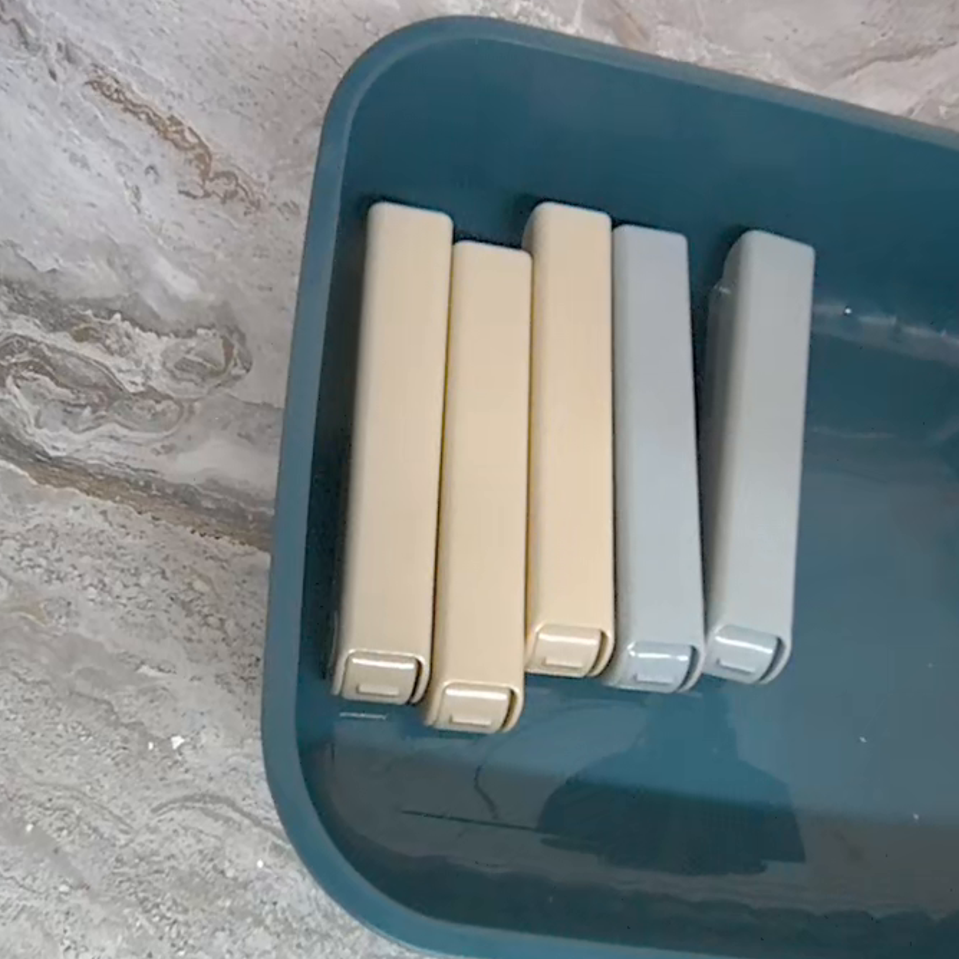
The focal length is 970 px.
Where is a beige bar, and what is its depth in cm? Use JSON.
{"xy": [490, 287], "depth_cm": 29.7}
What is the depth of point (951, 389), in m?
0.363
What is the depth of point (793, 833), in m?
0.310
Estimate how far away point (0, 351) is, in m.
0.302
